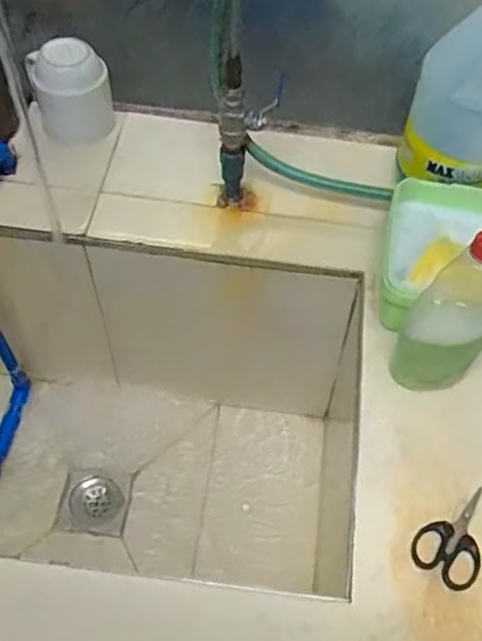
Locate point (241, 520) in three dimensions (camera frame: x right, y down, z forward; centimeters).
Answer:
(0.0, 31.8, 103.3)

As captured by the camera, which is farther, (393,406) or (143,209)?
(143,209)

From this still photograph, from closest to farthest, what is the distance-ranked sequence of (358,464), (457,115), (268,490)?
(358,464), (457,115), (268,490)

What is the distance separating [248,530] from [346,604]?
1.475ft

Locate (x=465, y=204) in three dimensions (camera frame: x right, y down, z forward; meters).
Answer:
(0.277, -0.142, 0.814)

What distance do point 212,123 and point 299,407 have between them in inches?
18.73

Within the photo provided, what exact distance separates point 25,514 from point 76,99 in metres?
0.62

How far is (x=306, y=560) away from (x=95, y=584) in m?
0.47

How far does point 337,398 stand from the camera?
1.08 m

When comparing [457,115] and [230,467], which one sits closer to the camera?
[457,115]

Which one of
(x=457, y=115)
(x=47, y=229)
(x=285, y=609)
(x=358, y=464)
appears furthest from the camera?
(x=47, y=229)

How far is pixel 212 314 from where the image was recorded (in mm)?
964

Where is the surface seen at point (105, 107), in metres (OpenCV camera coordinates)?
(-0.180, -0.284, 0.913)

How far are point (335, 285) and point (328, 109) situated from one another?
308mm

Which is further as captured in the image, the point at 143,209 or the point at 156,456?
the point at 156,456

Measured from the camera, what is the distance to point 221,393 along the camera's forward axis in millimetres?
1120

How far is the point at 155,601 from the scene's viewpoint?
0.59 meters

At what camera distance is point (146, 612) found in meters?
0.59

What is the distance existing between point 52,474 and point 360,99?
0.76 meters

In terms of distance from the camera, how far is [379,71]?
3.151 feet

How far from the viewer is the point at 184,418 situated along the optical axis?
3.676 ft

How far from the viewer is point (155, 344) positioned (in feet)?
3.45

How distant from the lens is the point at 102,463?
108.1 centimetres
